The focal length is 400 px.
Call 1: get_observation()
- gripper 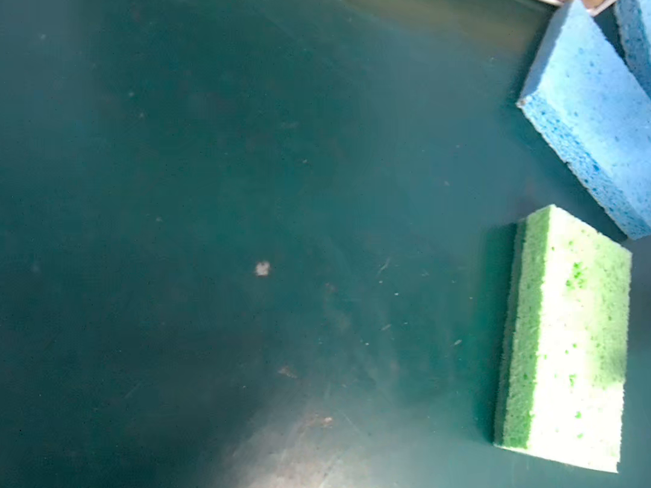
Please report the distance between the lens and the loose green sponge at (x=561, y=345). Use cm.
The camera is separated from the loose green sponge at (x=561, y=345) by 19.3 cm.

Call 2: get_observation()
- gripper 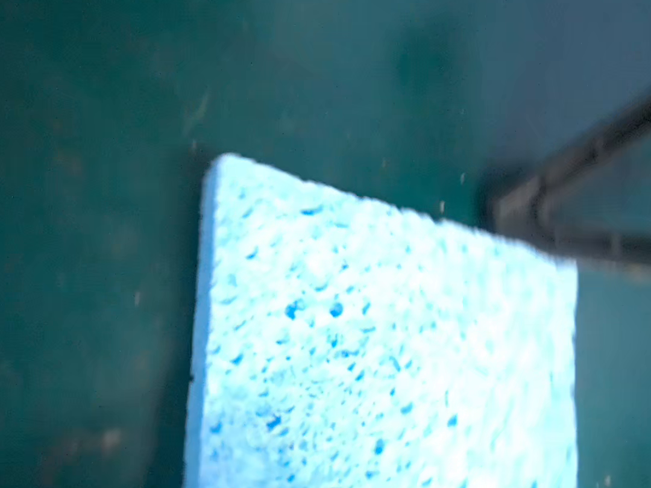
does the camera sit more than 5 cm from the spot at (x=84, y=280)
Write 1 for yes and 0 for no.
1

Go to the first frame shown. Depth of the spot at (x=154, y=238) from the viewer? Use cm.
In camera coordinates, the spot at (x=154, y=238) has a depth of 14.0 cm.

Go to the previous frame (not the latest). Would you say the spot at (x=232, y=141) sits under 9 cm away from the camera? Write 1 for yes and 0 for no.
0

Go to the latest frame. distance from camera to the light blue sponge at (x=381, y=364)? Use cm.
The light blue sponge at (x=381, y=364) is at a depth of 9.6 cm.

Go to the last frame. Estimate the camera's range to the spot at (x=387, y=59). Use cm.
The distance from the camera to the spot at (x=387, y=59) is 12.7 cm.

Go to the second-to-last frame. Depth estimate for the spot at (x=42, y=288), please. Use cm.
The spot at (x=42, y=288) lies at roughly 12.1 cm from the camera.

